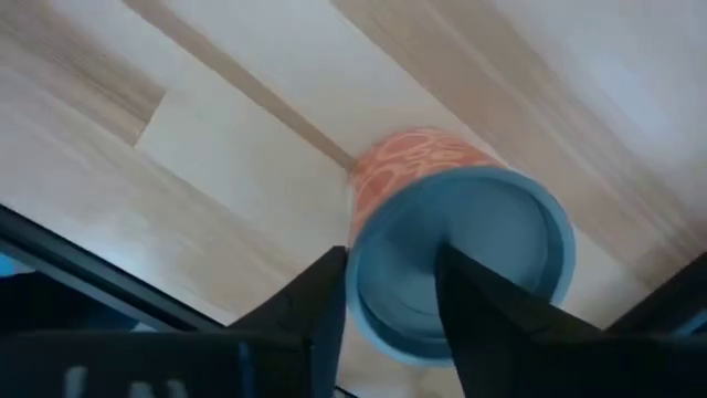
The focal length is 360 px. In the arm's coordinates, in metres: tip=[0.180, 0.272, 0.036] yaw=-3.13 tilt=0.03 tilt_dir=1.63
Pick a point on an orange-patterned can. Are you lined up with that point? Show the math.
Orange-patterned can: at (495, 226)
Where the gripper would land: (395, 263)
Offset right in the image ≈ 0.025 m
Offset up in the image ≈ 0.017 m
Image right, in the arm's axes = (cos(yaw), sin(yaw)) = (cos(-3.13), sin(-3.13)) = (-1.000, -0.012)
Image up, in the arm's axes = (-sin(yaw), cos(yaw)) = (0.012, -1.000)
Move = offset right × image right + offset up × image up = 0.025 × (-1.000, -0.012) + 0.017 × (0.012, -1.000) = (-0.025, -0.017) m
Goal = tip + move = (0.180, 0.272) + (-0.025, -0.017) = (0.155, 0.255) m
Distance to move = √((-0.025)² + (-0.017)²) = 0.030 m
Lined up (within 0.02 m)? 0.030 ≥ 0.02, so no
